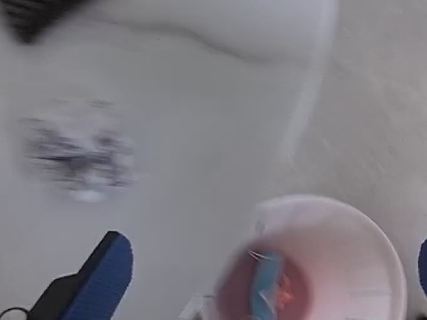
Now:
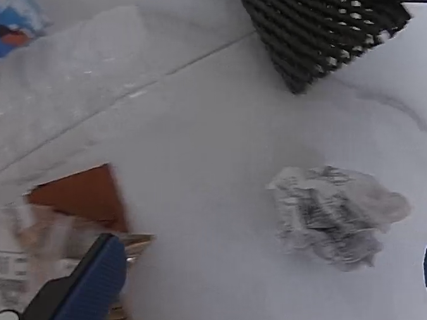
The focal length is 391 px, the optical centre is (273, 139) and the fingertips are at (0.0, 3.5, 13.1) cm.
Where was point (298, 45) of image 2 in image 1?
[32, 6]
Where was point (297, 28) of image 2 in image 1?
out of view
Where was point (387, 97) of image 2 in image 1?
[172, 28]
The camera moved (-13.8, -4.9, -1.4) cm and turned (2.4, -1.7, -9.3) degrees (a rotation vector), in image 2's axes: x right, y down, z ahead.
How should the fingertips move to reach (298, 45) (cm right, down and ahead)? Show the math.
Match in image 1: (32, 6)
Lens distortion: too large to triangulate
Depth ≈ 22.5 cm
Right of the camera ≈ 1.5 cm
Down from the camera ≈ -5.6 cm
Offset = (right, down, depth) − fingertips = (1.5, -5.6, 22.5) − (0.0, 3.5, 13.1) = (1.5, -9.1, 9.4) cm
Between the fingers? no
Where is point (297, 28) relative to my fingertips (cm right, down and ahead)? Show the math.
Match in image 1: out of view, so can't triangulate
Depth ≈ 22.8 cm
Right of the camera ≈ 1.4 cm
Down from the camera ≈ -6.7 cm
Offset = (right, down, depth) − fingertips = (1.4, -6.7, 22.8) − (0.0, 3.5, 13.1) = (1.4, -10.2, 9.7) cm
Between the fingers? no
